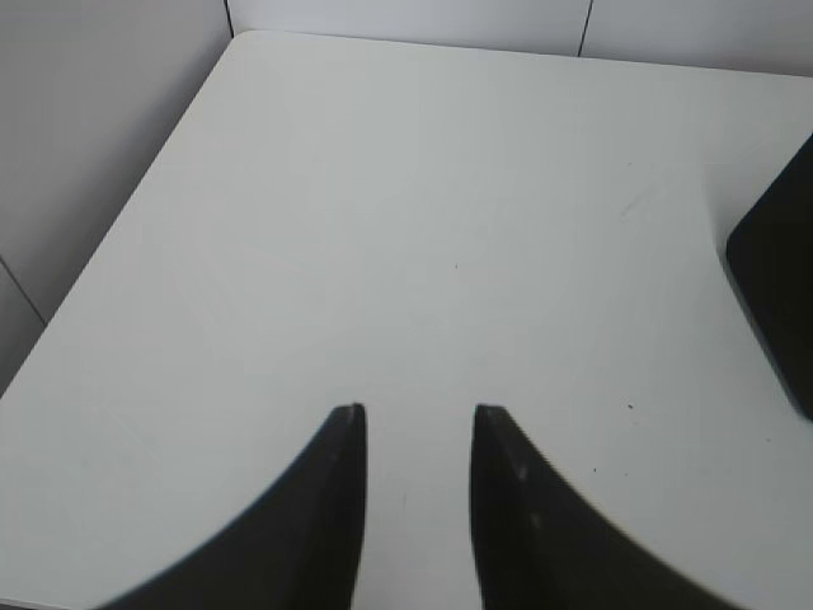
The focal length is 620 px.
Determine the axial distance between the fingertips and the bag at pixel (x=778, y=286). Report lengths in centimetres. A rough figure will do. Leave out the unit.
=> 26
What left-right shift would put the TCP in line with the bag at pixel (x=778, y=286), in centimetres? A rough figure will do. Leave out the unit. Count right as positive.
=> 22
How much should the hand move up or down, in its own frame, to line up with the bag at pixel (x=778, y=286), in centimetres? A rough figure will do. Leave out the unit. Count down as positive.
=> 6
